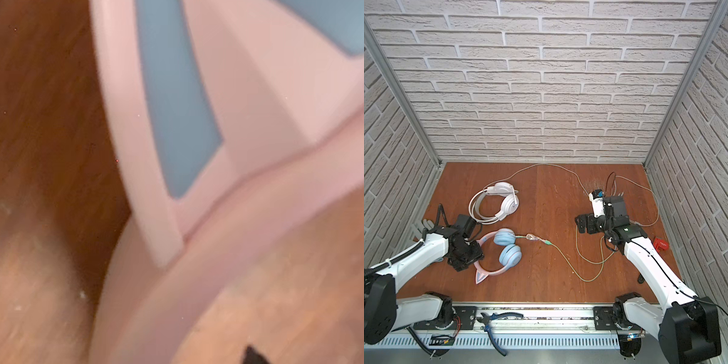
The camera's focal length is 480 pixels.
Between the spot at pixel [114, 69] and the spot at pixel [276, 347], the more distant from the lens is the spot at pixel [276, 347].
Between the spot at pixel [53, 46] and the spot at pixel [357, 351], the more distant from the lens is the spot at pixel [357, 351].
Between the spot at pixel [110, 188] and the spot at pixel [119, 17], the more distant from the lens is the spot at pixel [110, 188].
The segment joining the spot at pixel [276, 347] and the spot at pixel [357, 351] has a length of 2.2cm.
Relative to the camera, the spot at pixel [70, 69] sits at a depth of 8.1cm.
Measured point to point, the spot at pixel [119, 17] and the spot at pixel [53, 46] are 1.4cm apart.
